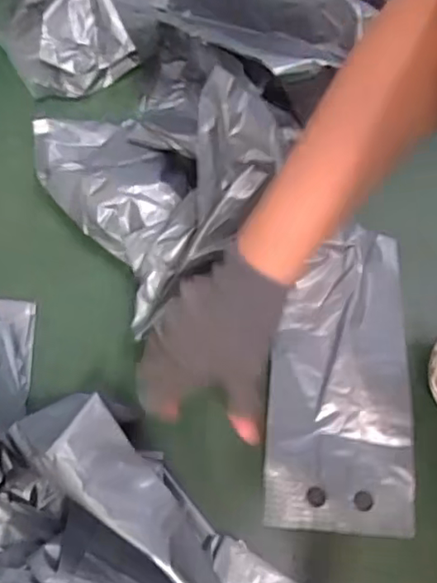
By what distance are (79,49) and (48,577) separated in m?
0.549

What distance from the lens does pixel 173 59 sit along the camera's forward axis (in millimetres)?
690

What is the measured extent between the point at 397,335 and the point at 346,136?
272 millimetres

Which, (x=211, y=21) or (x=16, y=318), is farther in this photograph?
(x=211, y=21)

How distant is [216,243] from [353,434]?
8.94 inches

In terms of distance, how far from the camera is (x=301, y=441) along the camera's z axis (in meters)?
0.558

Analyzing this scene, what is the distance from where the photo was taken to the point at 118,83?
703 mm

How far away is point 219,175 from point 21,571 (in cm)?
35.1

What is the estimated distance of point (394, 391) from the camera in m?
0.571

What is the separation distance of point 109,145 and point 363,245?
0.288m

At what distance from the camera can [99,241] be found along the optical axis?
604 millimetres

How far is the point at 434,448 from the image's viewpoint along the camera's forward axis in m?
0.560

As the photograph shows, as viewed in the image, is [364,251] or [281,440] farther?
[364,251]

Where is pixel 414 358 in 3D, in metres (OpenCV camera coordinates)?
(0.198, 0.068, 0.597)

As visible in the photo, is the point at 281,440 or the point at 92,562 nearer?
the point at 92,562

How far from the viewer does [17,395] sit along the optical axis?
1.782 ft

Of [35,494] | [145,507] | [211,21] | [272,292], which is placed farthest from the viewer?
[211,21]

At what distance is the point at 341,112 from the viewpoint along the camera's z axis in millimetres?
384

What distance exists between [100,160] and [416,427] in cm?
42.1

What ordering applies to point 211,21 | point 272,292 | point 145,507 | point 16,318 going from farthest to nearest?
point 211,21
point 16,318
point 145,507
point 272,292

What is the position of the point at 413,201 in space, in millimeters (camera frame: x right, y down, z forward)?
(210, -95, 649)

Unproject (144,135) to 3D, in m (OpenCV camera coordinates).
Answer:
(-0.077, -0.163, 0.642)

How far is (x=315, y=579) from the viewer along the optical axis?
1.694 ft
